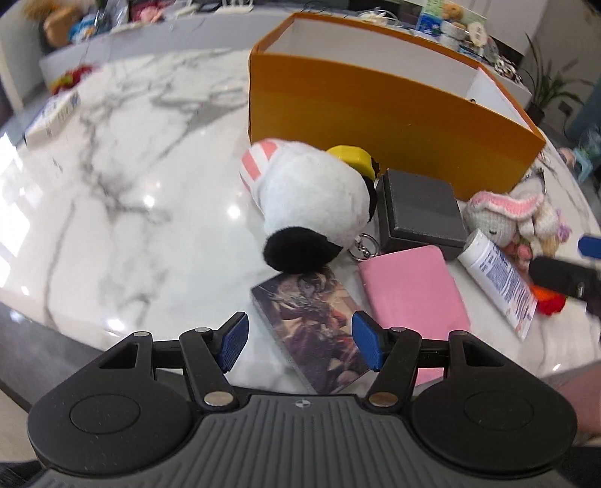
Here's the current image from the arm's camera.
> Is pixel <342, 323> nearer to the point the photo was taken from than pixel <461, 124>? Format: JSON
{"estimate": true}
> Find the distance between pixel <342, 323> and pixel <481, 166>. [inches] Format: JSON
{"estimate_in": 8.4}
> Find the depth of pixel <316, 34>. [inches] Format: JSON
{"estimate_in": 12.5}
